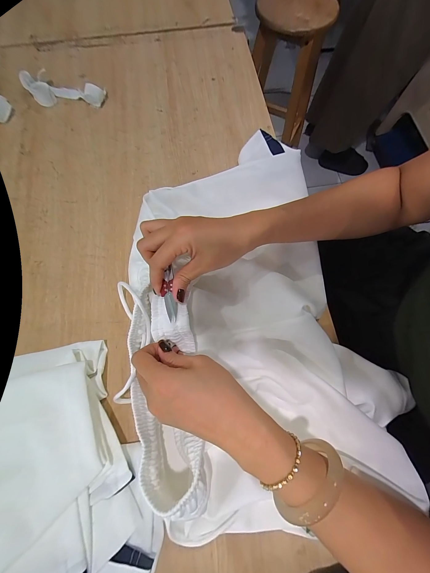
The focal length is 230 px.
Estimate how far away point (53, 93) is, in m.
0.420
